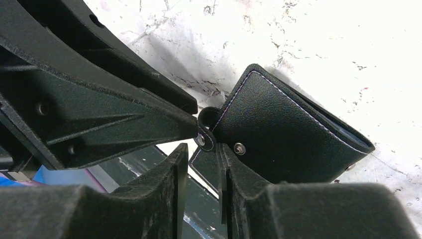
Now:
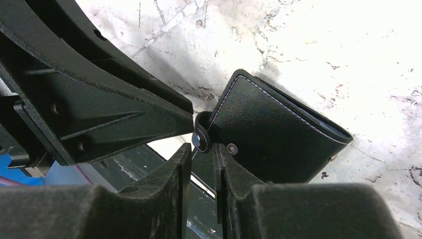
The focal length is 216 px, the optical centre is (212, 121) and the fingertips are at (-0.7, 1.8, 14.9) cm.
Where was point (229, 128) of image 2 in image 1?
[237, 127]
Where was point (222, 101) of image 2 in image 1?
[232, 97]
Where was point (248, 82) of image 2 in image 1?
[262, 78]
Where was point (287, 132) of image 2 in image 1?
[301, 138]
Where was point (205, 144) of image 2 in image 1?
[210, 143]
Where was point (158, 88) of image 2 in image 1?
[160, 85]
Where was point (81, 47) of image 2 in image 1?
[72, 33]
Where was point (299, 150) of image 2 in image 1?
[313, 157]
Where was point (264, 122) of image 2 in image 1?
[277, 124]
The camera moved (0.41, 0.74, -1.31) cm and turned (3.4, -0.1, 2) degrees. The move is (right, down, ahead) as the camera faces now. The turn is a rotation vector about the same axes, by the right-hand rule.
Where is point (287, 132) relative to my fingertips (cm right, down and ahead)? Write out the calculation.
Match in image 1: (301, 138)
Lens distortion: small
With the camera's turn undone = (301, 138) rotated by (-3.4, 0.1, -2) degrees = (303, 148)
Shift in x = 303 - 287 = 16 px
Pixels from centre = 303 - 212 = 91 px
Depth = (focal length * move right - pixels from centre * move ahead) / shift = (216 * 0.41 - 91 * (-1.31)) / 16 = (88.56 - (-119.21)) / 16 = 207.77 / 16 = 13.0 cm
Right of the camera = (x - centre x) * depth / focal length = (287 - 212) * 13.0 / 216 = 4.5 cm
Down from the camera = (y - centre y) * depth / focal length = (132 - 121) * 13.0 / 216 = 0.7 cm
From the fingertips = (right, down, depth) - fingertips = (4.5, 0.7, 13.0) - (-0.7, 1.8, 14.9) = (5.2, -1.1, -1.9) cm
Would closing now pinch that exact spot? no
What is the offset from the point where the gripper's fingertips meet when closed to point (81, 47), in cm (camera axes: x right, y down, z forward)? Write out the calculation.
Match in image 1: (72, 33)
Lens distortion: small
With the camera's turn undone = (72, 33) rotated by (-3.4, 0.1, -2) degrees = (73, 52)
Shift in x = 73 - 81 = -8 px, too small to triangulate
Depth: about 13.0 cm
Right of the camera = (x - centre x) * depth / focal length = (81 - 212) * 13.0 / 216 = -7.9 cm
Down from the camera = (y - centre y) * depth / focal length = (47 - 121) * 13.0 / 216 = -4.5 cm
From the fingertips = (right, down, depth) - fingertips = (-7.9, -4.5, 13.0) - (-0.7, 1.8, 14.9) = (-7.2, -6.3, -1.9) cm
Would closing now pinch that exact spot? no
